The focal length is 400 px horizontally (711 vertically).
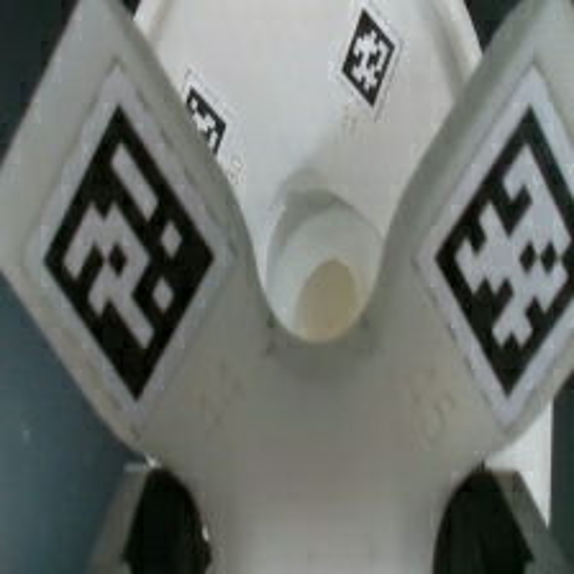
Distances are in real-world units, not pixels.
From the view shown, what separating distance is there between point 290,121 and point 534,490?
16.8 cm

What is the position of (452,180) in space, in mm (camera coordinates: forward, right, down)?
(62, 25, -9)

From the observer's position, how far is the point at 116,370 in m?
0.067

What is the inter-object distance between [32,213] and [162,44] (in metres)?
0.151

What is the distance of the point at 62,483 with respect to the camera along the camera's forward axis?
22.4 cm

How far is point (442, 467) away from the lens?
0.236 ft

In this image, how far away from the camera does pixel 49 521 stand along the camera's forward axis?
0.225 m

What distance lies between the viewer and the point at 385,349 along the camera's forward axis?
0.223 feet

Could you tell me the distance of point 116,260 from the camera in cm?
6.3

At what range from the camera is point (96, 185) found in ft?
0.201

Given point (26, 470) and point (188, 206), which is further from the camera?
point (26, 470)

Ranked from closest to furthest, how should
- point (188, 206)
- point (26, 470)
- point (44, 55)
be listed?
point (188, 206) → point (44, 55) → point (26, 470)

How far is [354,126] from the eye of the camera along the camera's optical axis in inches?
8.31

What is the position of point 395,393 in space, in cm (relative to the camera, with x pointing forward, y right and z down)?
(6.9, 1.8, 1.1)

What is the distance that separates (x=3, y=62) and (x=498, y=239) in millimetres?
225

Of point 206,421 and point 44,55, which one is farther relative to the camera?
point 44,55

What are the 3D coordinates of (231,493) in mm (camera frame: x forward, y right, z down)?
(73, -11, 21)

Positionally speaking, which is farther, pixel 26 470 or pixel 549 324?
pixel 26 470

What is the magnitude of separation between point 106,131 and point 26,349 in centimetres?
19.3

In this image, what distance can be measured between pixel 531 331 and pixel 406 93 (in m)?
0.158

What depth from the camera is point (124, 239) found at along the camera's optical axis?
0.206ft

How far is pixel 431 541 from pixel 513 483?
0.62 inches

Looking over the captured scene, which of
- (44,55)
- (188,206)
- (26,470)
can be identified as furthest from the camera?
(26,470)
